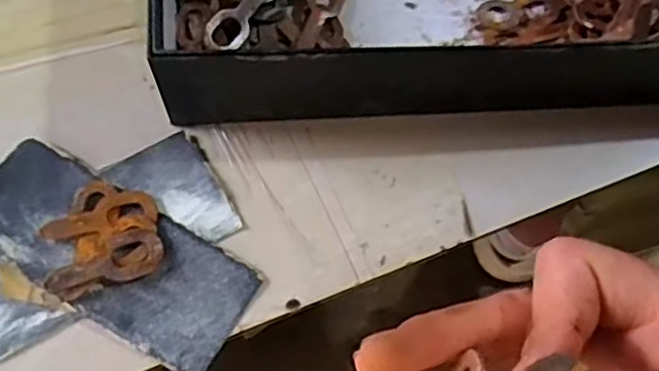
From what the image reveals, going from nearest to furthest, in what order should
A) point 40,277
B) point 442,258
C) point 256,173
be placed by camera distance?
point 40,277 → point 256,173 → point 442,258

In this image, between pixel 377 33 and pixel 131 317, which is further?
pixel 377 33

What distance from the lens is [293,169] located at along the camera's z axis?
0.34m

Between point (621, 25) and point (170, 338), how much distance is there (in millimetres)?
272

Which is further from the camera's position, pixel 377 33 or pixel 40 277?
pixel 377 33

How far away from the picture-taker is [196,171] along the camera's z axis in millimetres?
328

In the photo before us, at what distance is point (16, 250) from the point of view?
303 mm

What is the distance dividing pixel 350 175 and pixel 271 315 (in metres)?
0.08

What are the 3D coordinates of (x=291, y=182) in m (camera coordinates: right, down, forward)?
(-0.019, -0.001, 0.333)

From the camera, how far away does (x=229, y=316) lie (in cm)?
30.7

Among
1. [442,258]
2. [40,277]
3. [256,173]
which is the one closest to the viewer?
[40,277]

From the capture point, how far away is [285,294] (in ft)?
1.03

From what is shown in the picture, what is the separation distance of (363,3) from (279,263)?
0.15m

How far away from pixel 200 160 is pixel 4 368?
12.7cm

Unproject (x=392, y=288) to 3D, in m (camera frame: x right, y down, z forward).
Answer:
(0.072, 0.119, 0.771)

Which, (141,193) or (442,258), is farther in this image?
(442,258)

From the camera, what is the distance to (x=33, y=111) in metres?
0.34

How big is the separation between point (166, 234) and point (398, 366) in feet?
0.52

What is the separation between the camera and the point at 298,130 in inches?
13.52

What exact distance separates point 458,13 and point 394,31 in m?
0.04

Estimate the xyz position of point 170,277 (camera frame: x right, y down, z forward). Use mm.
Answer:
(-73, 43, 310)

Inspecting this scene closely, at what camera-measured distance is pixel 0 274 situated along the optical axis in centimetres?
30.2

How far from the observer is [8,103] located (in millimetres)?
336
